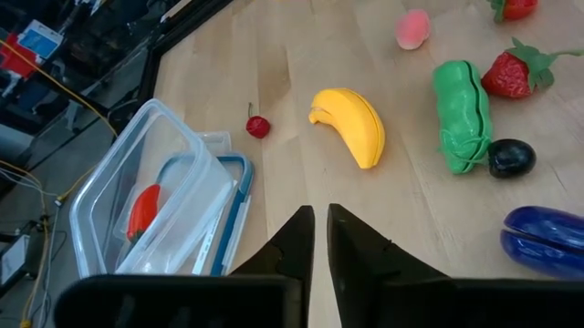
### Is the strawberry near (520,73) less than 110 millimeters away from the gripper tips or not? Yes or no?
no

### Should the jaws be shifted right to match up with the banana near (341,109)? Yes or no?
yes

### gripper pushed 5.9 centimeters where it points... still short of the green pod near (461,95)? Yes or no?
yes

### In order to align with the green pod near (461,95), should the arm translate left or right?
Horizontally, the green pod near (461,95) is offset from the gripper to the right.

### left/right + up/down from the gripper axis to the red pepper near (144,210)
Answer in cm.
To line the gripper up with the red pepper near (144,210) in its own frame, it should move 18.9 centimeters to the left and 11.1 centimeters down.

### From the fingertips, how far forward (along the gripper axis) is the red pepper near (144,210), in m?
In the gripper's forward direction, the gap from the tips to the red pepper near (144,210) measures 0.213 meters.

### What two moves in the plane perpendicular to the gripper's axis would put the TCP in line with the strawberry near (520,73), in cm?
The alignment correction needed for the strawberry near (520,73) in the gripper's own frame is 13.5 centimeters to the right and 4.8 centimeters up.

